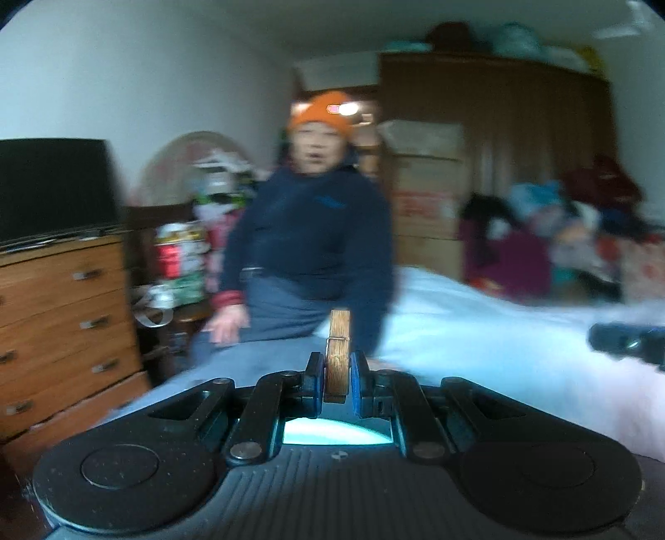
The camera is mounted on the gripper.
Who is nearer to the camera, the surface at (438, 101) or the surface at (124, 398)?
the surface at (124, 398)
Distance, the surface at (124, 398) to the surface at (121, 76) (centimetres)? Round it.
182 cm
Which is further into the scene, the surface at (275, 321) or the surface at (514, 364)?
the surface at (275, 321)
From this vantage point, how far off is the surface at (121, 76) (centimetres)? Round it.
123 cm
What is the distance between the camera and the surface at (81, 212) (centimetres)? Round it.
110 cm
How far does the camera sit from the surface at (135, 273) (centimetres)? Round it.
155 cm
